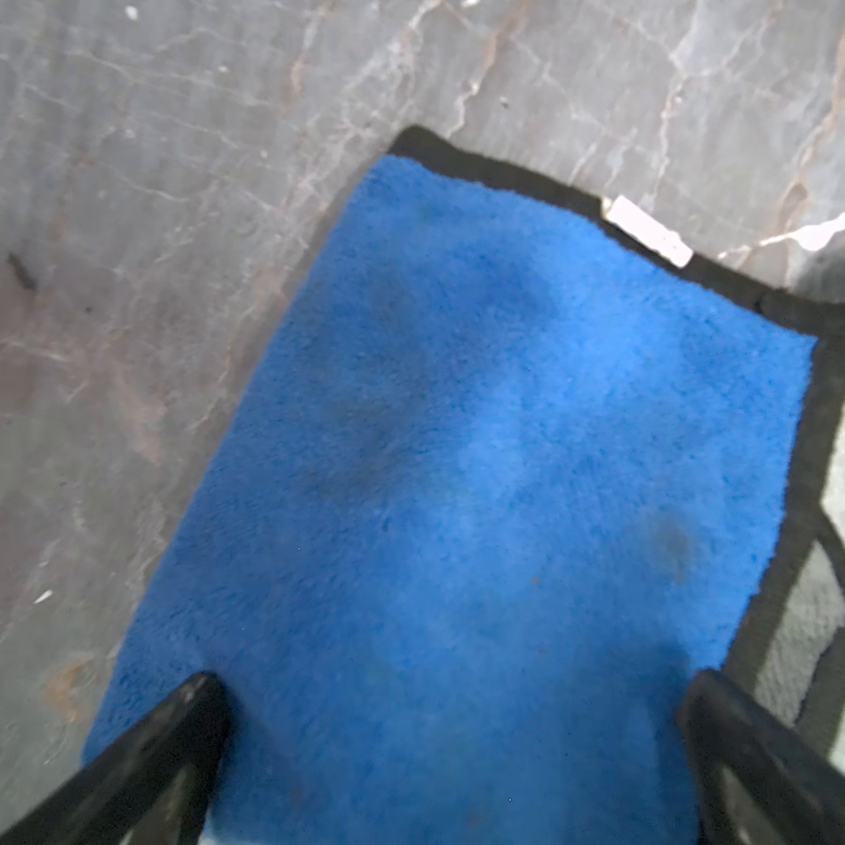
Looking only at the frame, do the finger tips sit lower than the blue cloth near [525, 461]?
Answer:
yes
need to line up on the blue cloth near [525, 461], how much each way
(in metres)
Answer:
right by 0.015 m, up by 0.036 m
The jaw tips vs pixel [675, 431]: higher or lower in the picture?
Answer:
lower
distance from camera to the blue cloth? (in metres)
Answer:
approximately 0.098 m
